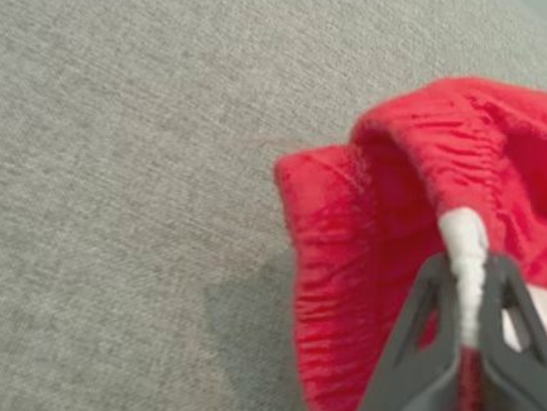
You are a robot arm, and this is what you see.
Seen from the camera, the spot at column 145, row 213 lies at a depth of 14.8 cm.
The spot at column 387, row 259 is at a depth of 11.8 cm.
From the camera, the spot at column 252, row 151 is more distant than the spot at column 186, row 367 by 3.7 cm.
